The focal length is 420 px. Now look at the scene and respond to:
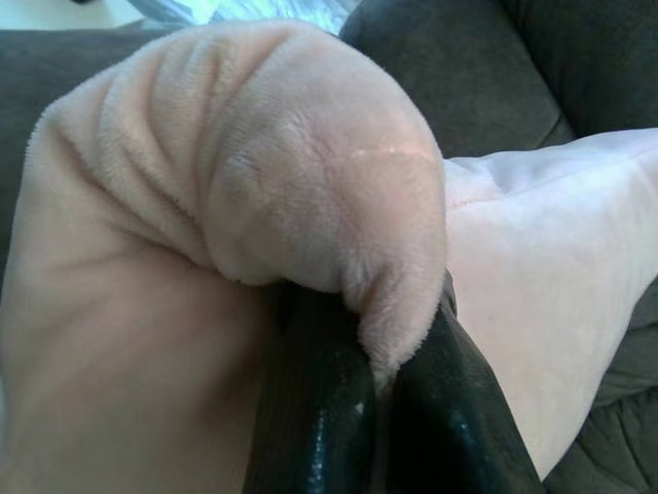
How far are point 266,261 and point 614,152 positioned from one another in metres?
0.238

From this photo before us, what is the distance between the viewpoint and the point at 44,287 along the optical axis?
0.091 meters

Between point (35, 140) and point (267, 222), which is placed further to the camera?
point (35, 140)

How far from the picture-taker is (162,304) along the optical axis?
0.295 feet

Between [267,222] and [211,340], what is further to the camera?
[211,340]

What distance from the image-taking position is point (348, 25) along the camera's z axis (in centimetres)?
54.3

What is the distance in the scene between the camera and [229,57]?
0.252 feet

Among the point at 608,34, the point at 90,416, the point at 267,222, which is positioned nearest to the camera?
the point at 267,222

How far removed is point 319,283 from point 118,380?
5.4 cm

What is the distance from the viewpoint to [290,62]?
72mm

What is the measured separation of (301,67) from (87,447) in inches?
3.33

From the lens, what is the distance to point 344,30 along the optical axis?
1.795ft

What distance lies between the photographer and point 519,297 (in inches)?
4.79

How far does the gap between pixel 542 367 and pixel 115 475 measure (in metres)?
0.112

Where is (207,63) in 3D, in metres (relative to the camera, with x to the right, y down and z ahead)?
(-0.023, -0.034, 0.077)

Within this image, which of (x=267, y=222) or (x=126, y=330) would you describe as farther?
(x=126, y=330)

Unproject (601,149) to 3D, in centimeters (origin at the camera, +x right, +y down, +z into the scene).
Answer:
(15.2, -5.3, 23.2)

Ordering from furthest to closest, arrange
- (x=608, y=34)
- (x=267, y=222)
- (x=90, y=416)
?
(x=608, y=34) > (x=90, y=416) > (x=267, y=222)

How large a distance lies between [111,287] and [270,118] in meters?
0.055

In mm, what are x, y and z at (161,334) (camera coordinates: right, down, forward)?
(-36, 20, 89)

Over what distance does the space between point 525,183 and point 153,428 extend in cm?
14.5

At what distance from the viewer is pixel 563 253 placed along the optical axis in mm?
142

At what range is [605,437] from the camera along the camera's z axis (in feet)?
2.025
